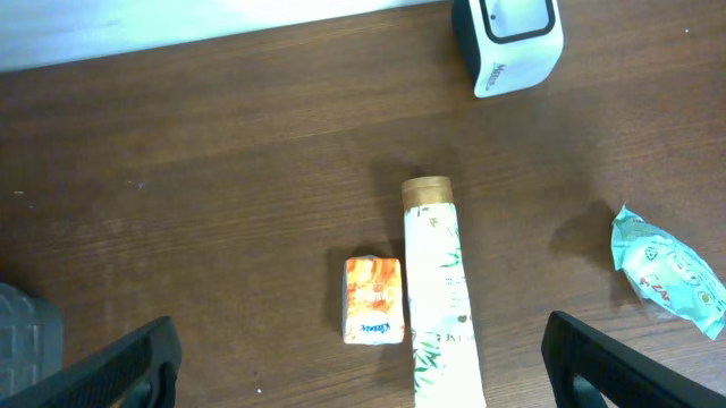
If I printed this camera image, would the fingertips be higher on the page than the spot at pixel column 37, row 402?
Yes.

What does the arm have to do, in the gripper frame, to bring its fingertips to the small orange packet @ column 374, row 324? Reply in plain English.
The hand-frame displacement from the fingertips to the small orange packet @ column 374, row 324 is 10 mm to the right, 172 mm down and 181 mm forward.

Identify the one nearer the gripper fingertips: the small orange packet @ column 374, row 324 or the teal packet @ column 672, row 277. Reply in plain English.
For the small orange packet @ column 374, row 324 versus the teal packet @ column 672, row 277, the item nearer the tool tip is the small orange packet.

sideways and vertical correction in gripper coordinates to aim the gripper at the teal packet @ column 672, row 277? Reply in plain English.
To center the teal packet @ column 672, row 277 on the tool axis, the gripper moves 262 mm to the right and 119 mm down.

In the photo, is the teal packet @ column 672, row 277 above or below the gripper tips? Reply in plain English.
The teal packet @ column 672, row 277 appears above the gripper tips in the photo.

